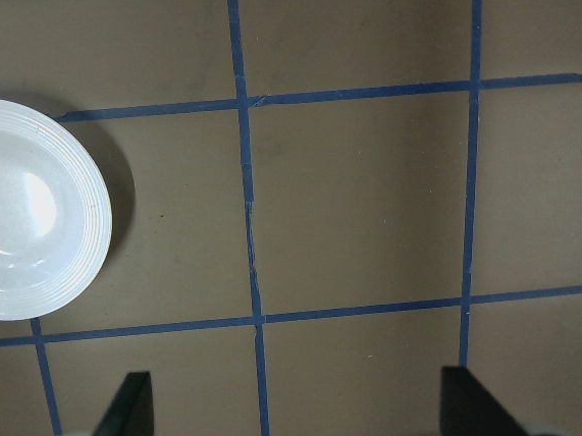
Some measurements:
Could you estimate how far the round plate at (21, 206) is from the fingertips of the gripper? 0.413 meters
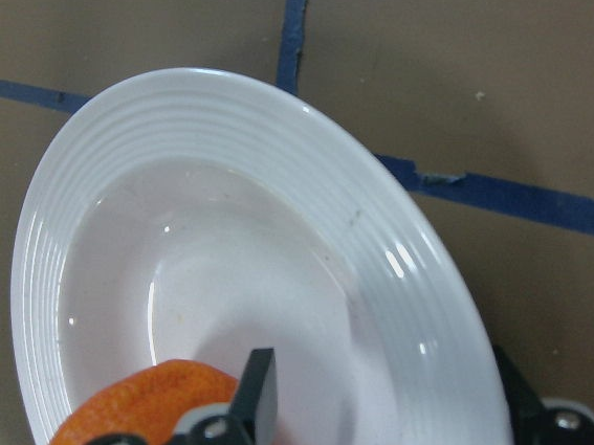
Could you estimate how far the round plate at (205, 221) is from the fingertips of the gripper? 0.081 meters
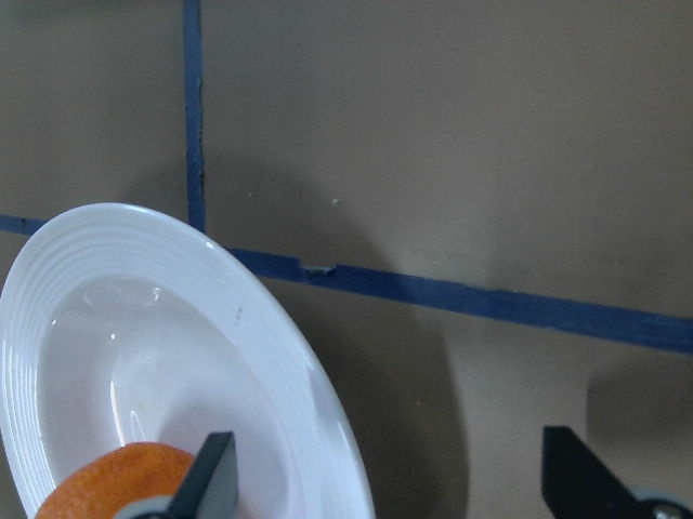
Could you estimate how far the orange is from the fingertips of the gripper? 0.111 meters
